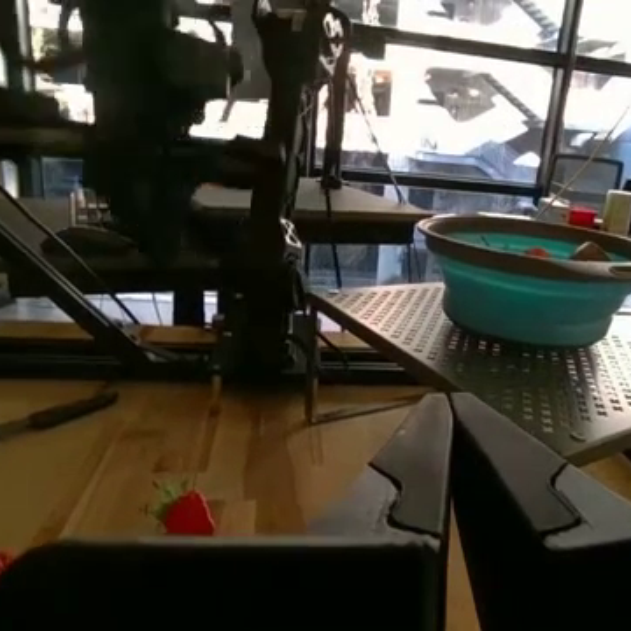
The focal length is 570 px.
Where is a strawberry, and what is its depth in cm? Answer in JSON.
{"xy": [183, 514], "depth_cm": 39.6}
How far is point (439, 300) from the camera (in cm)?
54.3
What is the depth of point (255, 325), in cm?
65.1
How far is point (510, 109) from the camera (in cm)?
337.2
